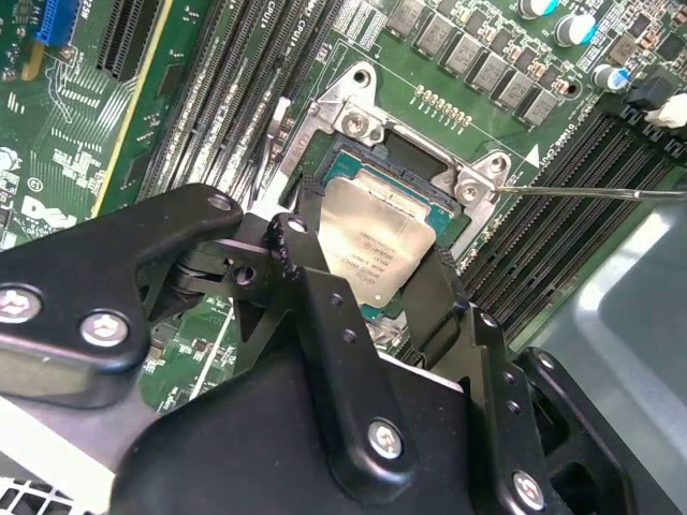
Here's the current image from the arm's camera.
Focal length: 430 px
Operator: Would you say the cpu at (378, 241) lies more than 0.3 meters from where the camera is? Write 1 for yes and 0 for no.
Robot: 0
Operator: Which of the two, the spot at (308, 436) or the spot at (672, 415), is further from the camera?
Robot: The spot at (672, 415).
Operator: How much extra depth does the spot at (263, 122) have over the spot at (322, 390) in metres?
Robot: 0.071 meters.
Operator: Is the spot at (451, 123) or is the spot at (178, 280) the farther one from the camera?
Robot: The spot at (451, 123).
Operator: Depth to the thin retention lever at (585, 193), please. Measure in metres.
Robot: 0.147 meters.
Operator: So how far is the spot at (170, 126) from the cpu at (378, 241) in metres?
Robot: 0.080 meters.
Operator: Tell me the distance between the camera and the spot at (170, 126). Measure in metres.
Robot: 0.140 meters.
